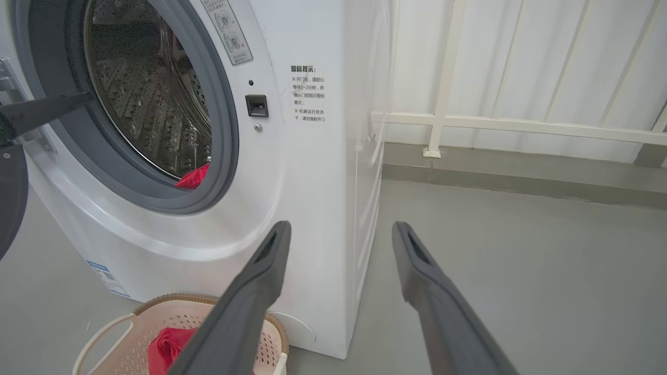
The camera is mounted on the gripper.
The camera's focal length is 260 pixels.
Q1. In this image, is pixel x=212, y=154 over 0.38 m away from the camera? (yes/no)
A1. No.

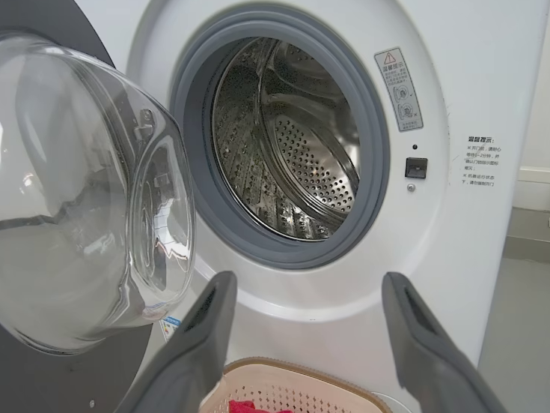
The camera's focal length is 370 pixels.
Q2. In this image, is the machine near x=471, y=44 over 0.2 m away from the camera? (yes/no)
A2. Yes.

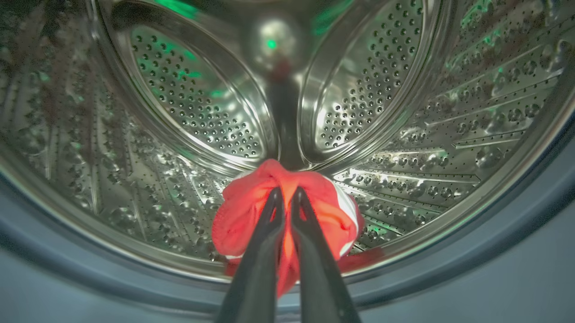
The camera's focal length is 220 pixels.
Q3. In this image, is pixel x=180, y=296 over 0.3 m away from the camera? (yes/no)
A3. No.

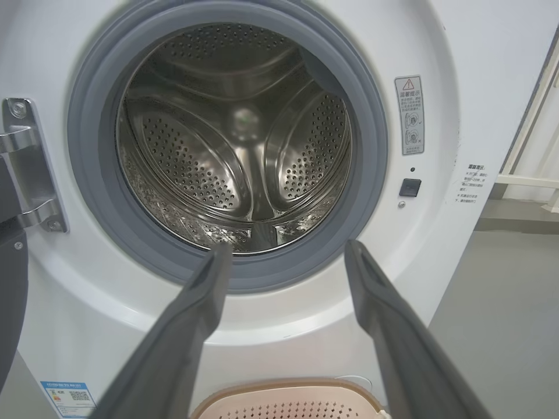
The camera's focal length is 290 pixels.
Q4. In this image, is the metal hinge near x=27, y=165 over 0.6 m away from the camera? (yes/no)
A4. No.

